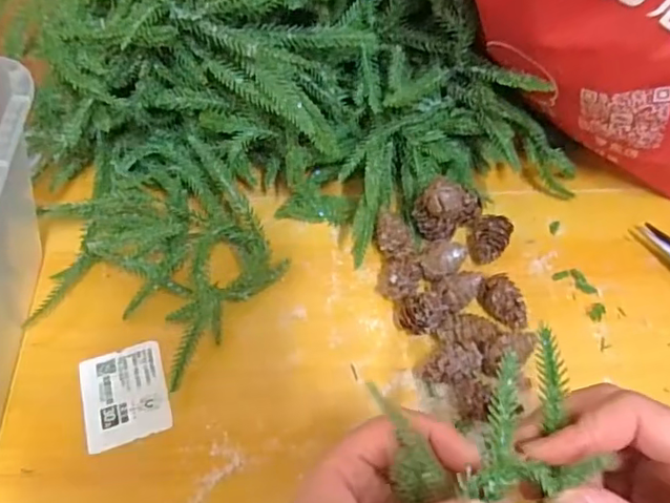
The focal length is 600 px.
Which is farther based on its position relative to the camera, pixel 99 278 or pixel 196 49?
pixel 99 278

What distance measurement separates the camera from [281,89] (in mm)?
345

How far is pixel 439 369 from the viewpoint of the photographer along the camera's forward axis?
343 mm

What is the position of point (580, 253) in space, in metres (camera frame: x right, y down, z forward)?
(0.164, 0.001, 0.400)

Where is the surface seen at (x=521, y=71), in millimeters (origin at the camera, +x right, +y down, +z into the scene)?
(113, -109, 362)

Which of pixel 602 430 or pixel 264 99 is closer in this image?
pixel 602 430

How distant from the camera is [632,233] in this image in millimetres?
408

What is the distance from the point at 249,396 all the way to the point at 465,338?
0.132 m

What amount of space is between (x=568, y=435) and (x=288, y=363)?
0.184 metres

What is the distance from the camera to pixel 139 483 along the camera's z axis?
0.330 m

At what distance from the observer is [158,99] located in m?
0.386

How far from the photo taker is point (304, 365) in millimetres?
364

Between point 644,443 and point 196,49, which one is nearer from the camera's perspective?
point 644,443

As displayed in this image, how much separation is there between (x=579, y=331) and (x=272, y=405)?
195 millimetres

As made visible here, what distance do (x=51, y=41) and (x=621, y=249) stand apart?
39.4 cm

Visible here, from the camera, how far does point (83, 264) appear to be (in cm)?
40.0

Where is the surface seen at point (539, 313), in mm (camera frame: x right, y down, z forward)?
(129, 39, 380)

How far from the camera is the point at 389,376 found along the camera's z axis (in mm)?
358

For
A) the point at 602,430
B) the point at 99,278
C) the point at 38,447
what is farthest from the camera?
the point at 99,278

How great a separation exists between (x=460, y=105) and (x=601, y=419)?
0.795ft

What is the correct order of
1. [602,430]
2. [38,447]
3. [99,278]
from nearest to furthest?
[602,430]
[38,447]
[99,278]

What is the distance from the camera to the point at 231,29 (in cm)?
33.8

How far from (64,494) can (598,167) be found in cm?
40.9
